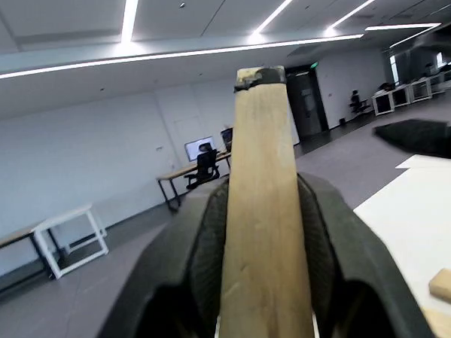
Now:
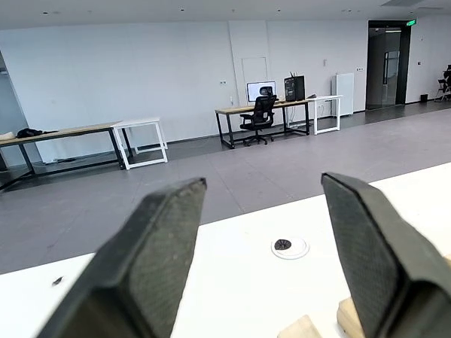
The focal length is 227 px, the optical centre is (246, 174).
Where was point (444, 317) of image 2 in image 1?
on the gripper
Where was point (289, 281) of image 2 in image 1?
out of view
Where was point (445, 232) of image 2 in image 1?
hidden
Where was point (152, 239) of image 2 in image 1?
on the gripper
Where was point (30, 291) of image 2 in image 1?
out of view
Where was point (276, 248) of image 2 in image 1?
out of view
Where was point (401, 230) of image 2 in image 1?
on the gripper
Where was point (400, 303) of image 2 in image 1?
on the gripper
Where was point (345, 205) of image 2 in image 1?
on the gripper
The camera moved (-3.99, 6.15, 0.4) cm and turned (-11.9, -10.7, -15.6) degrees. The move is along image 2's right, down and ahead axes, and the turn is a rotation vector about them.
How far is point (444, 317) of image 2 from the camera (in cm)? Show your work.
Match in image 1: it moves with the camera, so can't triangulate
Estimated depth ≈ 4.7 cm
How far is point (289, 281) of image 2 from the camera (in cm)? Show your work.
Match in image 1: out of view, so can't triangulate
Estimated depth ≈ 29.2 cm
